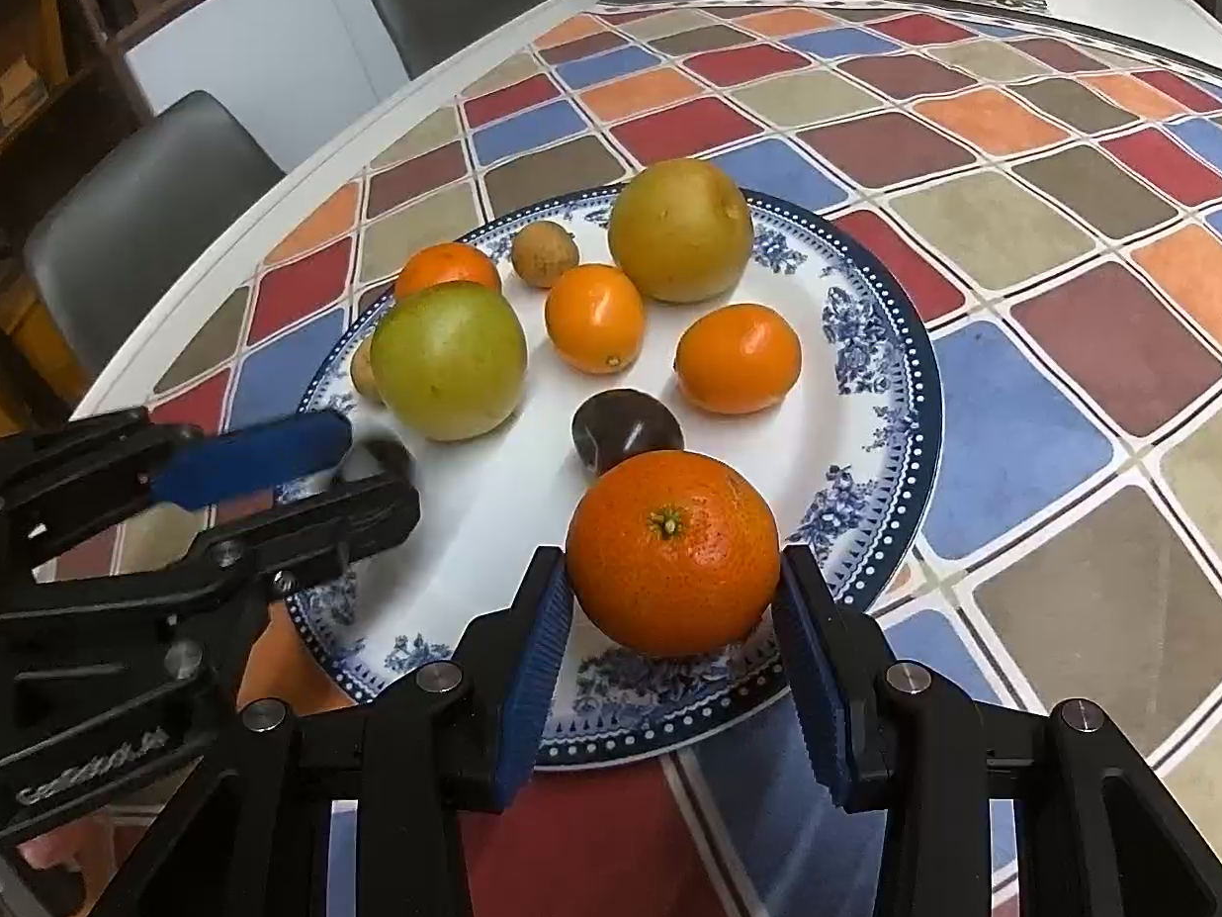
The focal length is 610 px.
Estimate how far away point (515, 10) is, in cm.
72.2
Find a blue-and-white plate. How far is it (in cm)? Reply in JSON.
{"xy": [840, 460], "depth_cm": 15.2}
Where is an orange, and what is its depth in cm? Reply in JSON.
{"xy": [670, 549], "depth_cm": 10.0}
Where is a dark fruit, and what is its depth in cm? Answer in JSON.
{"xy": [621, 424], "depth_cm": 15.3}
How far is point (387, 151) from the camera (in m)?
0.384
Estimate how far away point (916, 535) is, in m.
0.145
